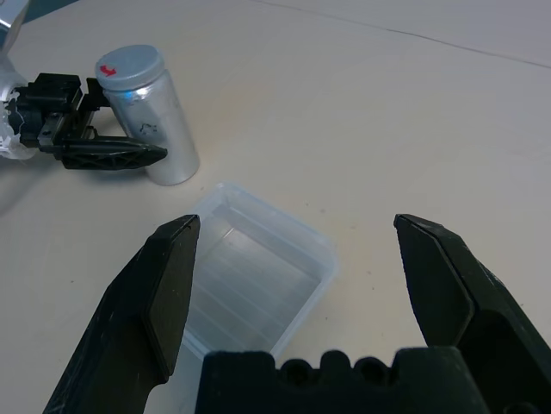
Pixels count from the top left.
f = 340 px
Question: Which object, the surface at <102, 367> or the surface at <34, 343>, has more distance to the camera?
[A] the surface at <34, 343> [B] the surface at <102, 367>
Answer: A

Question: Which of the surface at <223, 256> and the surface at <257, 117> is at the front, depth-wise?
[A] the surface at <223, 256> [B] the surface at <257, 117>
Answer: A

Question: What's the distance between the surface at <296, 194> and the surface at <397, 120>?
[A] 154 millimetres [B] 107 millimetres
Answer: A

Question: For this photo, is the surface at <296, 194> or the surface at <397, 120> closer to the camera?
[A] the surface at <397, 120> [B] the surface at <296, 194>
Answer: B

